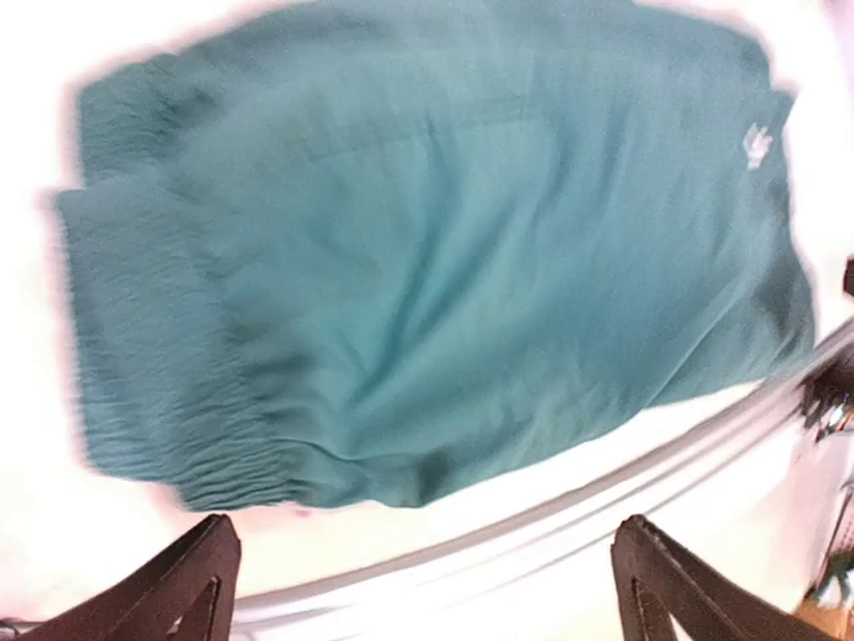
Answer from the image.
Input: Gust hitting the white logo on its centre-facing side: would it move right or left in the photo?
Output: Right
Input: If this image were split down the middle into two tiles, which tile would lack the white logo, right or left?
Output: Left
